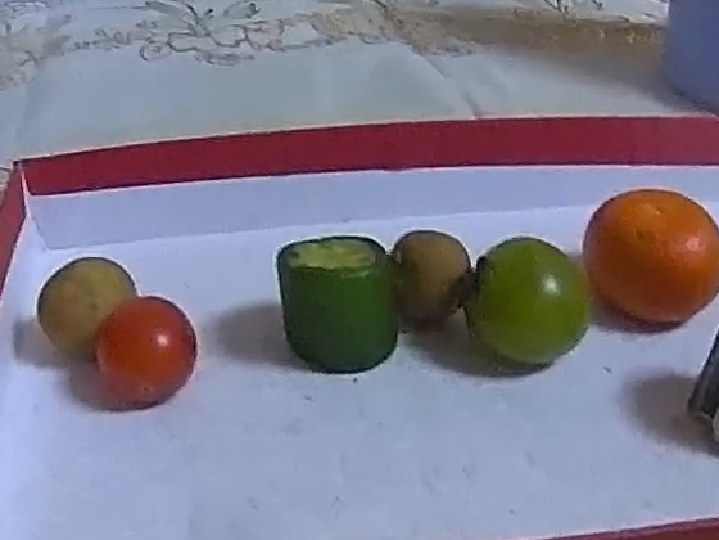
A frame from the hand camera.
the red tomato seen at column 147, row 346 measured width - 0.026 m
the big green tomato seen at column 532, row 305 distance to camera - 0.239 m
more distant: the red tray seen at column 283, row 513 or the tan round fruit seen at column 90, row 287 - the tan round fruit
